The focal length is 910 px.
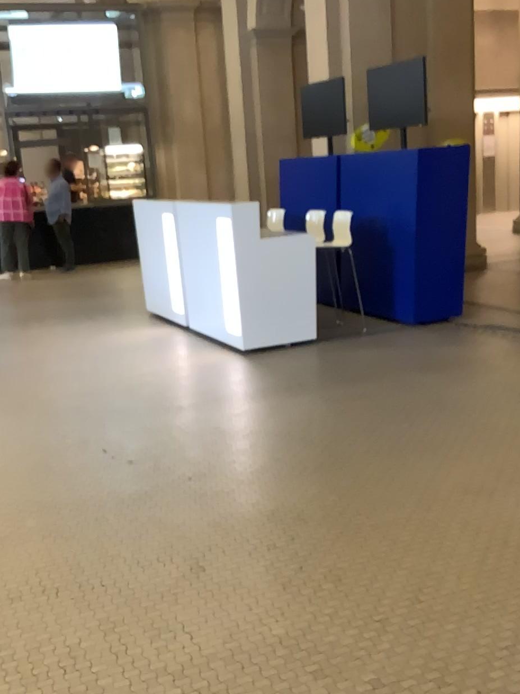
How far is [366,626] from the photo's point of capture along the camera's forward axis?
2.80 metres

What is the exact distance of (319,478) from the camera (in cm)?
417

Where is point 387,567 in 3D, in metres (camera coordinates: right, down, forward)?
(0.45, 0.78, 3.21)

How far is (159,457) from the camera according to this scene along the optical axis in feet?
15.2

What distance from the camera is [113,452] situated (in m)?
4.72

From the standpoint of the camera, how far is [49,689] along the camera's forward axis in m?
2.56

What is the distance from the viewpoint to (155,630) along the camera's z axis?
9.39 feet

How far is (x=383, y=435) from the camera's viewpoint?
471 cm

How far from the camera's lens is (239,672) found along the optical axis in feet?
8.49

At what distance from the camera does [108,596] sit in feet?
10.2
